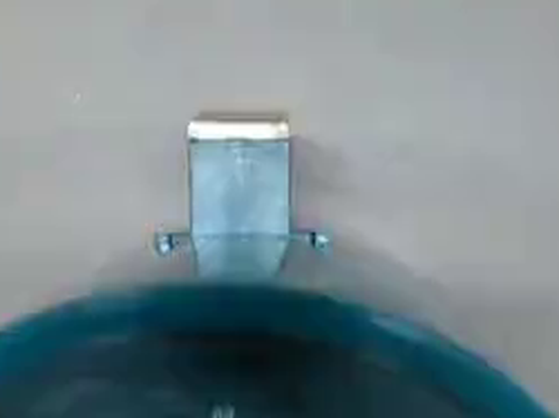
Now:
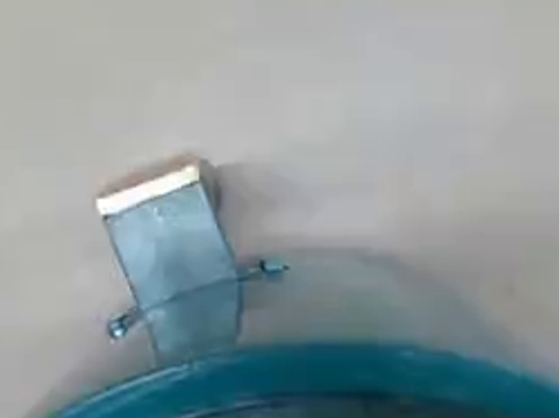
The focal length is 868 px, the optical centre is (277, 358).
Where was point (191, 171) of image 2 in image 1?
[283, 128]
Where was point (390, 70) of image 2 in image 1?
[479, 107]
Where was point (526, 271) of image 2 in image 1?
[534, 334]
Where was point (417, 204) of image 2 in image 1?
[458, 237]
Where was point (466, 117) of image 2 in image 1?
[531, 175]
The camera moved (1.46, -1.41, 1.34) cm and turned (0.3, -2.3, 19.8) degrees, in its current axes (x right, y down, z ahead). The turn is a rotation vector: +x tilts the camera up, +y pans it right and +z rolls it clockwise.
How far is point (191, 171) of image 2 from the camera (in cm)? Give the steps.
Match in image 1: (283, 128)
Lens distortion: small
With the camera's turn undone = (283, 128) rotated by (-0.3, 2.3, -19.8) degrees = (240, 139)
Shift in x = 240 - 191 = 49 px
Pixels from centre = 240 - 277 = -37 px
Depth = (focal length * move right - pixels from centre * move ahead) / shift = (868 * 1.46 - (-37) * 1.34) / 49 = (1267.28 - (-49.58)) / 49 = 1316.86 / 49 = 26.9 cm
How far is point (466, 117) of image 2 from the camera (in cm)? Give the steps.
Match in image 1: (531, 175)
Lens distortion: small
With the camera's turn undone = (531, 175) rotated by (-0.3, 2.3, -19.8) degrees = (491, 96)
Shift in x = 491 - 466 = 25 px
Pixels from centre = 491 - 277 = 214 px
Depth = (focal length * move right - pixels from centre * move ahead) / shift = (868 * 1.46 - 214 * 1.34) / 25 = (1267.28 - 286.76) / 25 = 980.52 / 25 = 39.2 cm
